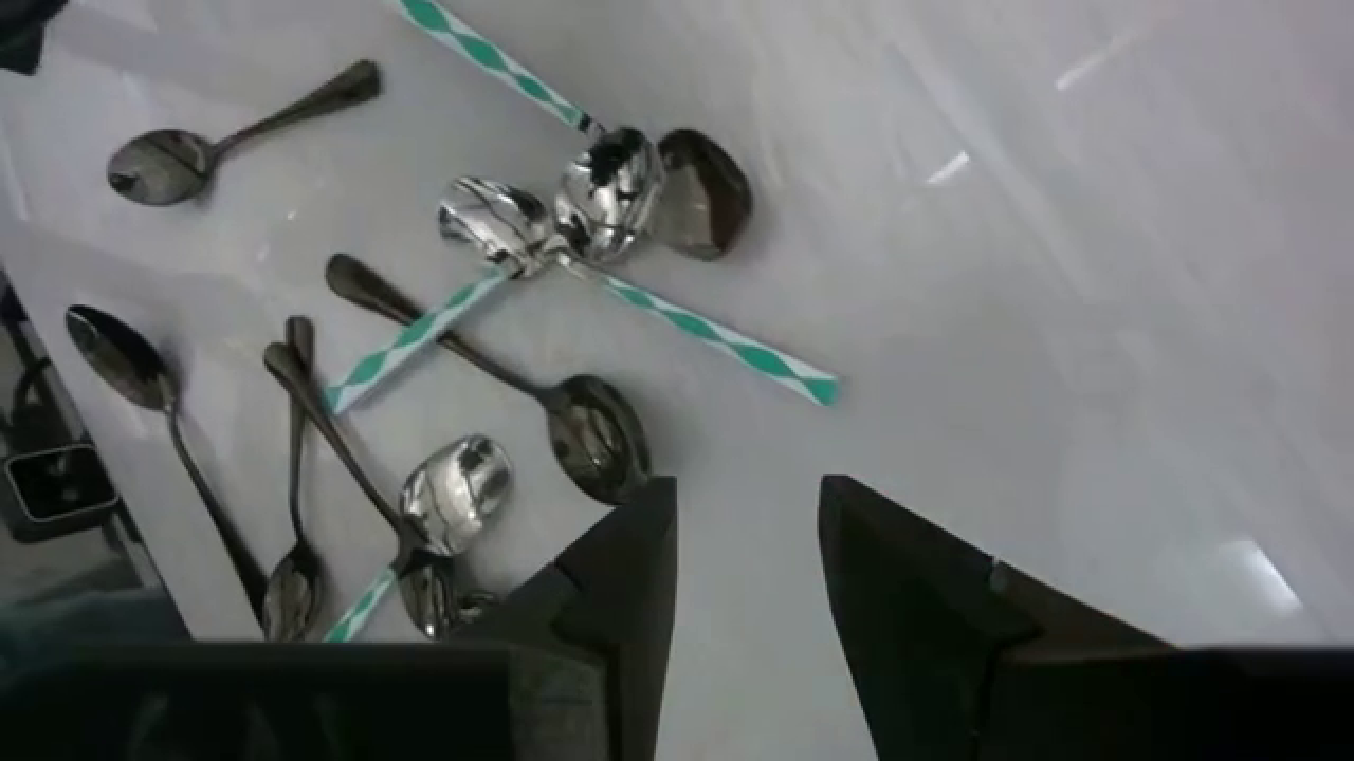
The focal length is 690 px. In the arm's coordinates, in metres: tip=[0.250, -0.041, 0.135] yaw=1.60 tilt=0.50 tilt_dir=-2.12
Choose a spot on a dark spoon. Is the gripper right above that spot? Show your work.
Dark spoon: pixel (119, 351)
Where the gripper would land: (881, 404)
Offset right in the picture ≈ -0.389 m
Offset up in the picture ≈ 0.013 m
Picture right, in the arm's axes = (cos(yaw), sin(yaw)) = (cos(1.60), sin(1.60)) = (-0.029, 1.000)
Picture up, in the arm's axes = (-sin(yaw), cos(yaw)) = (-1.000, -0.029)
Move = offset right × picture right + offset up × picture up = -0.389 × (-0.029, 1.000) + 0.013 × (-1.000, -0.029) = (-0.002, -0.389) m
Goal = tip + move = (0.250, -0.041) + (-0.002, -0.389) = (0.248, -0.430) m
Distance to move = √((-0.002)² + (-0.389)²) = 0.389 m
Lined up (within 0.02 m)? 0.389 ≥ 0.02, so no
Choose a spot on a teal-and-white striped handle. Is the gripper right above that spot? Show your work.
Teal-and-white striped handle: pixel (434, 324)
Where the gripper would land: (881, 404)
Offset right in the picture ≈ -0.183 m
Offset up in the picture ≈ 0.027 m
Picture right, in the arm's axes = (cos(yaw), sin(yaw)) = (cos(1.60), sin(1.60)) = (-0.029, 1.000)
Picture up, in the arm's axes = (-sin(yaw), cos(yaw)) = (-1.000, -0.029)
Move = offset right × picture right + offset up × picture up = -0.183 × (-0.029, 1.000) + 0.027 × (-1.000, -0.029) = (-0.022, -0.184) m
Goal = tip + move = (0.250, -0.041) + (-0.022, -0.184) = (0.228, -0.225) m
Distance to move = √((-0.022)² + (-0.184)²) = 0.185 m
Lined up (within 0.02 m)? 0.185 ≥ 0.02, so no
